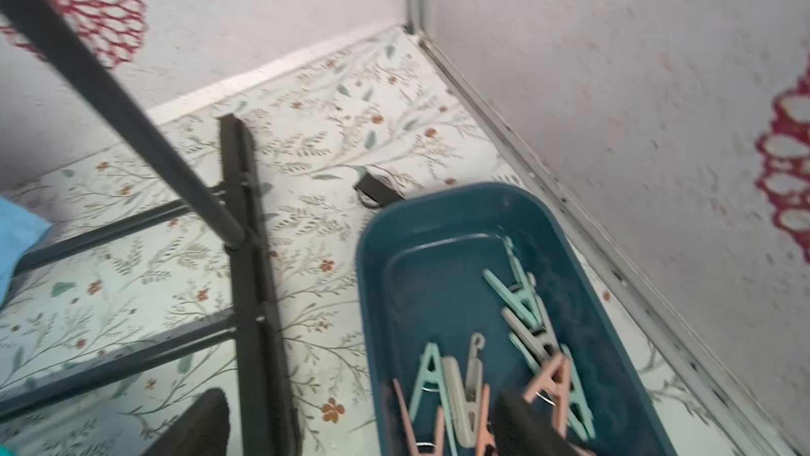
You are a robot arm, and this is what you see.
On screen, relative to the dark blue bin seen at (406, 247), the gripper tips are lower.
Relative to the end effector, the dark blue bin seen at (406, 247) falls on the right.
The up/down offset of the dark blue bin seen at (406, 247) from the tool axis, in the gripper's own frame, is 0.089 m down.
